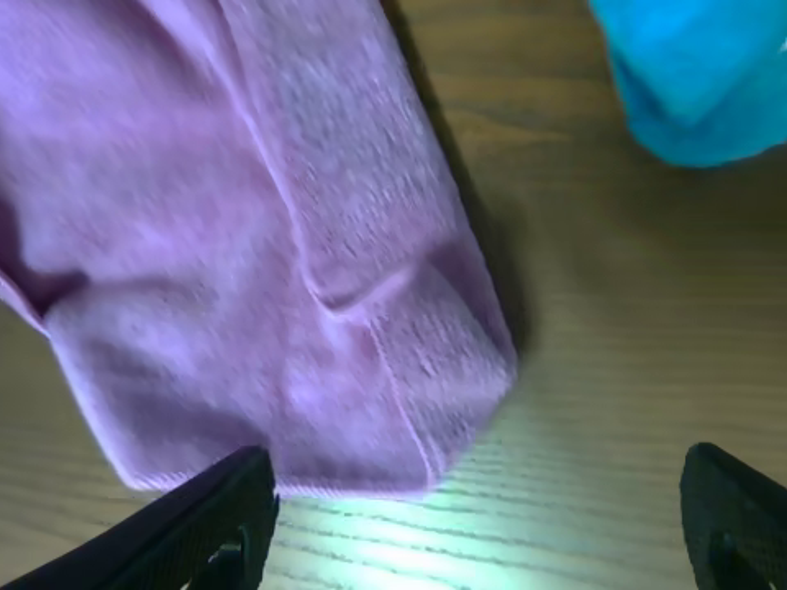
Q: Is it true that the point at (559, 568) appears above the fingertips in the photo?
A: No
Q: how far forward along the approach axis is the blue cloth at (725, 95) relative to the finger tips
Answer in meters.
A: 0.106m
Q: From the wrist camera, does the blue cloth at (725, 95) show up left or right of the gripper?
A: Right
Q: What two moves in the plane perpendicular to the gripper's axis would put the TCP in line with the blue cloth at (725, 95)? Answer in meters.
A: 0.080m to the right and 0.058m up
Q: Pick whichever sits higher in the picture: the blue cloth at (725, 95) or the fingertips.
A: The blue cloth at (725, 95)
